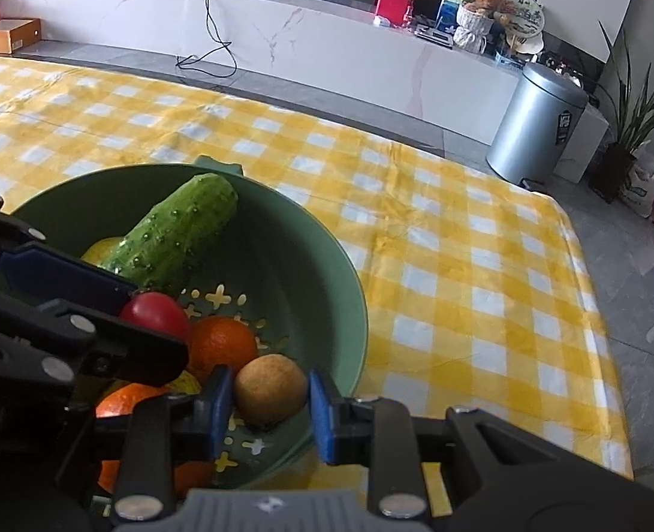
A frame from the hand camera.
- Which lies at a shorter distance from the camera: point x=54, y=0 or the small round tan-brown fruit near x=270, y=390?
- the small round tan-brown fruit near x=270, y=390
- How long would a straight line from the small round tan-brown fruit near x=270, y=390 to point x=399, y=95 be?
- approximately 1.642 metres
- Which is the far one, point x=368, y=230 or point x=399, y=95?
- point x=399, y=95
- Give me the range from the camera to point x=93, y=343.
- approximately 0.100 metres
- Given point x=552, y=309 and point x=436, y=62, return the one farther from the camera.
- point x=436, y=62
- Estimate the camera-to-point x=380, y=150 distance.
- approximately 0.496 metres
